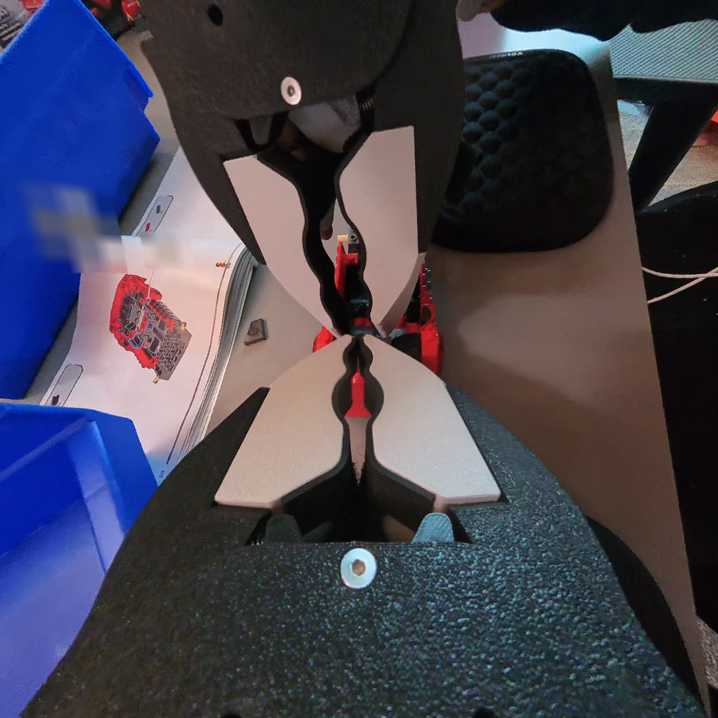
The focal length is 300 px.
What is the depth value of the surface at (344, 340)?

About 4.7 inches.

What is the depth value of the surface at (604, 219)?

About 7.7 inches.

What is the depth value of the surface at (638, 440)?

About 5.9 inches.

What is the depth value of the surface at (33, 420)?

About 5.1 inches.

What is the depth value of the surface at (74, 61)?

About 8.5 inches.

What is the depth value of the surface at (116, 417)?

About 6.2 inches.

